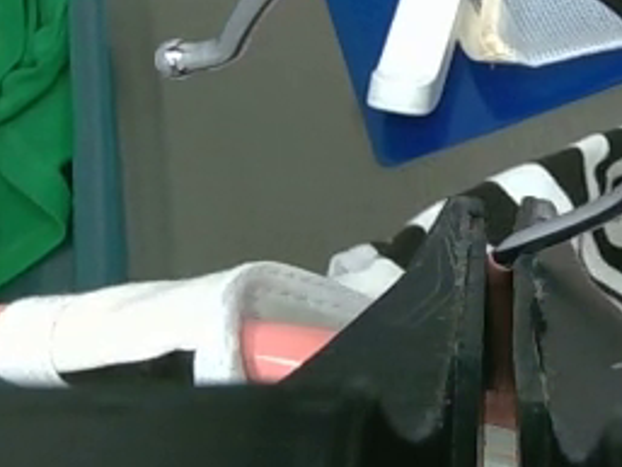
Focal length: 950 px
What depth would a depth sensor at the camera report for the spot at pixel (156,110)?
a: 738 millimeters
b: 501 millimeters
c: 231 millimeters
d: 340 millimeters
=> b: 501 millimeters
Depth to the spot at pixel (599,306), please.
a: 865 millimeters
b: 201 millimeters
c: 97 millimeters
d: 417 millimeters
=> c: 97 millimeters
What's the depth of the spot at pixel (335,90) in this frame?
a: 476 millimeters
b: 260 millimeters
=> a: 476 millimeters
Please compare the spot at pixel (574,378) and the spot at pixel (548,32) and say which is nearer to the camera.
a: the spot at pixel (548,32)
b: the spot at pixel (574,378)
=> b: the spot at pixel (574,378)
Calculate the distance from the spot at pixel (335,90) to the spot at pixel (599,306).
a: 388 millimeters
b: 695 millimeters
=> a: 388 millimeters
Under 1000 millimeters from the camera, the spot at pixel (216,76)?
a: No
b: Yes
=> b: Yes
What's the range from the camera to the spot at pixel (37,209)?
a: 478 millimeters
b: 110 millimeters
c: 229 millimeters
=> a: 478 millimeters
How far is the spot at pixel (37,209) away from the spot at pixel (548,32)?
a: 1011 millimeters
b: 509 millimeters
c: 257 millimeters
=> c: 257 millimeters
